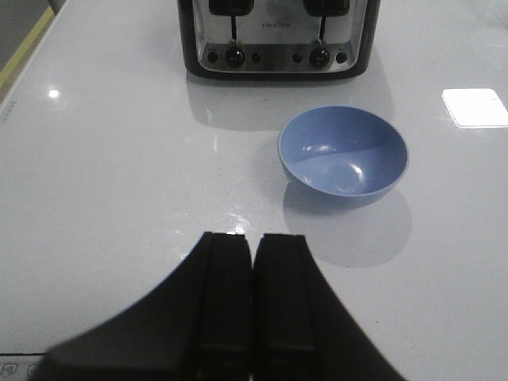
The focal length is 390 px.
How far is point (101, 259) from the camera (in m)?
0.39
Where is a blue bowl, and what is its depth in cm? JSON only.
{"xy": [341, 151], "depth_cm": 46.9}
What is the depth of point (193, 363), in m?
0.07
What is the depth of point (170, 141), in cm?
49.8
